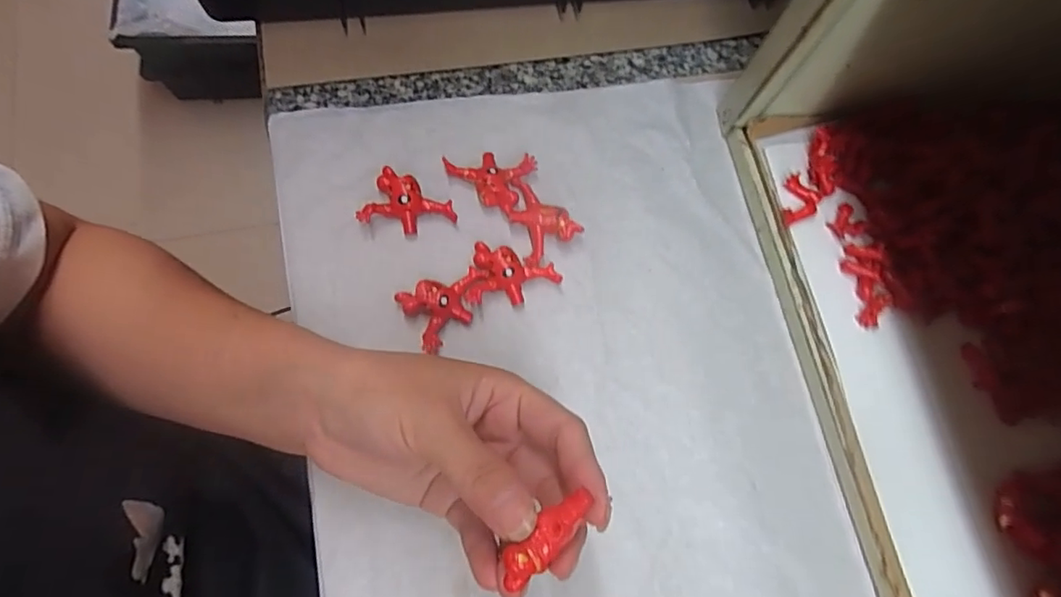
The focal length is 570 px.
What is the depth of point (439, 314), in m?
0.28
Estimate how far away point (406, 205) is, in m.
0.29
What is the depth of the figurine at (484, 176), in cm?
30.8
